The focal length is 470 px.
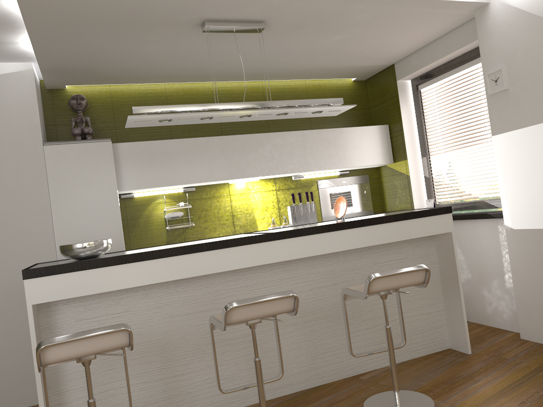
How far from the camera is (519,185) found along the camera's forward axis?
361cm

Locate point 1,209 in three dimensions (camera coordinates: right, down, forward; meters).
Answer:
(-2.14, 0.05, 3.73)

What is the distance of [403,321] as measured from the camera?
3.06m

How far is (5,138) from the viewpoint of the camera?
3768 millimetres

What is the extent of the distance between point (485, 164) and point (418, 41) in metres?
1.30

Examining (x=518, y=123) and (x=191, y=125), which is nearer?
(x=518, y=123)

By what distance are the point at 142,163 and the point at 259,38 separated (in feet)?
4.97

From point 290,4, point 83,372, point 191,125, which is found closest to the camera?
point 83,372

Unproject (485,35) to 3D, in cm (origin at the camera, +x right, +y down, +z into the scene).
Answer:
(171, -133, 374)

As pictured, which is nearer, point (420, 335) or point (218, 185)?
point (420, 335)

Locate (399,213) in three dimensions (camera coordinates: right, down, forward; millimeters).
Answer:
(933, 75, 3427)

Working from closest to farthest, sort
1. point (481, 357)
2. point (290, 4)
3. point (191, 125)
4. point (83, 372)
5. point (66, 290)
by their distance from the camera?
point (66, 290)
point (83, 372)
point (290, 4)
point (481, 357)
point (191, 125)

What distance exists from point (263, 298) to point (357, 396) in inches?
48.2

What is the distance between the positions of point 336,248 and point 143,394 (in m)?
1.55

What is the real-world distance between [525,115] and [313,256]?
1896mm

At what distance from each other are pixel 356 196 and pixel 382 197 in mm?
349

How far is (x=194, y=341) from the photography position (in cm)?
306

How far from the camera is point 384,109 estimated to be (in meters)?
5.29

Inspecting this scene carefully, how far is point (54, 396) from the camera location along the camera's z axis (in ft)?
9.04

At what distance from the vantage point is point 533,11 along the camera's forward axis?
10.9ft

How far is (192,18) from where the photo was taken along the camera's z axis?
3.24 metres

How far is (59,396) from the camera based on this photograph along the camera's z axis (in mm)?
2765

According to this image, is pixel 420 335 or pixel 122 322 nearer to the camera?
pixel 122 322
